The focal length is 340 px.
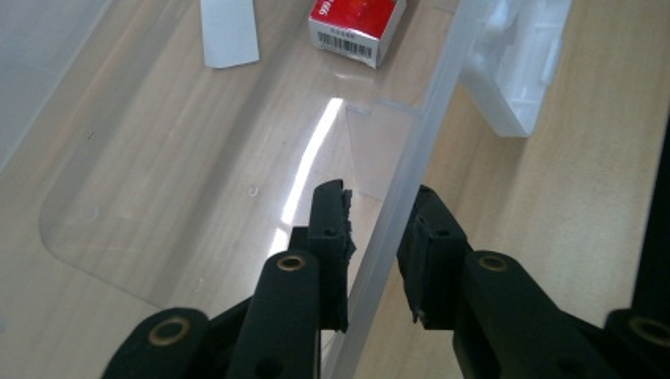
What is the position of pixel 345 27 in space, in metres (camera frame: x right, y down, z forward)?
(0.005, -0.083, 0.175)

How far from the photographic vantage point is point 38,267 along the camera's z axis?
179 mm

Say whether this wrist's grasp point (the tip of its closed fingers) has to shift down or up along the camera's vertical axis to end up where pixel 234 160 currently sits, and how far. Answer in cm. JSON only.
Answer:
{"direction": "up", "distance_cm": 2.4}

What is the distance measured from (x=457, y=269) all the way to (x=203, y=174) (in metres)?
0.15

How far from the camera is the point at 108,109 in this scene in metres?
0.20

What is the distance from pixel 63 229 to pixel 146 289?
0.195 ft

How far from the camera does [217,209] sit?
180 mm

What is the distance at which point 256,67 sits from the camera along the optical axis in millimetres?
201

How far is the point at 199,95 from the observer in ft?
0.65

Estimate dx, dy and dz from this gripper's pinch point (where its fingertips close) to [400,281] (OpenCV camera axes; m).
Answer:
(0.022, 0.037, 0.052)

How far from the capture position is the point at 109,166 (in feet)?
0.63

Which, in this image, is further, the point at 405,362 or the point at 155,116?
the point at 155,116

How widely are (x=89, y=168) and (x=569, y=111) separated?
265 millimetres

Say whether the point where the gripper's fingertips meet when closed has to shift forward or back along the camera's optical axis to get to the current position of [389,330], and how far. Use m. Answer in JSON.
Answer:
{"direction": "forward", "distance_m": 0.047}

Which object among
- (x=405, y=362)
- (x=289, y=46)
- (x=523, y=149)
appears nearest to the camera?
(x=405, y=362)

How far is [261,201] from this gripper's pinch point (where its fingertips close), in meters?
0.08

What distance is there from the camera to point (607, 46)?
0.622 ft

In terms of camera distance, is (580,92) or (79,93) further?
(79,93)

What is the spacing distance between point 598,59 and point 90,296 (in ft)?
0.98

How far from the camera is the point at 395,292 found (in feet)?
0.54

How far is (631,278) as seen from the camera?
0.522 feet

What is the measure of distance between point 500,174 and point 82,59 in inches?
10.02

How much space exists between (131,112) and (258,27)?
0.09m

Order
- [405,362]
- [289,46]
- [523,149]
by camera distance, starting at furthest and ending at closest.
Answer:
[289,46]
[523,149]
[405,362]

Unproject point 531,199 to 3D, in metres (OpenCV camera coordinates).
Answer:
(0.098, 0.005, 0.171)

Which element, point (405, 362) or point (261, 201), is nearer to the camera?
point (405, 362)

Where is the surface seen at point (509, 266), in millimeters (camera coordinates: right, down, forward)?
(36, 16, 70)
